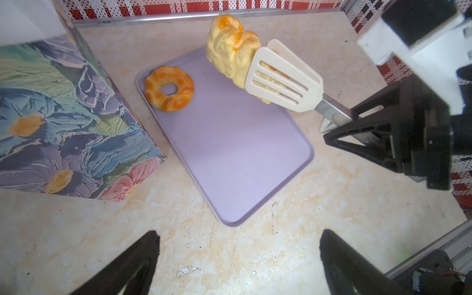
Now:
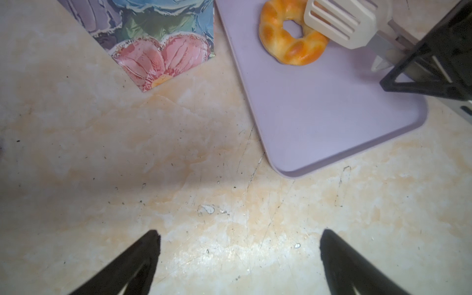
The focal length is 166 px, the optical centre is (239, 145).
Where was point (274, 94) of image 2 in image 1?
[213, 171]
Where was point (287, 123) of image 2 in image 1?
[227, 188]
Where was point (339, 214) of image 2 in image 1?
[276, 239]
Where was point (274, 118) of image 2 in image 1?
[217, 187]
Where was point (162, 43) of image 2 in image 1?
[128, 172]
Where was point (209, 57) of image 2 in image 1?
[163, 161]
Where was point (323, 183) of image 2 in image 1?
[261, 220]
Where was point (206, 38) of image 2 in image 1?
[157, 156]
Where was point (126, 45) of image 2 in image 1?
[106, 188]
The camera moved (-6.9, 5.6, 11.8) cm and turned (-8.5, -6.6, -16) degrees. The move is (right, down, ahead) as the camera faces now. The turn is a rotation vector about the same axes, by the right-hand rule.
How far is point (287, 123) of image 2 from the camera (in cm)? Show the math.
Same point in image 1: (227, 188)
Lens distortion: small
With the camera's turn undone = (227, 188) rotated by (8.5, 6.6, 16) degrees = (238, 160)
Shift in x = 238 - 287 = -49 px
Pixels from centre = 238 - 239 = -1 px
Depth = (focal length · move right - pixels from centre · move ahead) / shift = (166 · (-6.9) - (-1) · 11.8) / (-49) = (-1145.4 - (-11.8)) / (-49) = -1133.6 / (-49) = 23.1 cm
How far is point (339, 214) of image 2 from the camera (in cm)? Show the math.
Same point in image 1: (276, 239)
Lens distortion: small, but non-square pixels can throw off triangulation
Depth by eye ≈ 23.1 cm
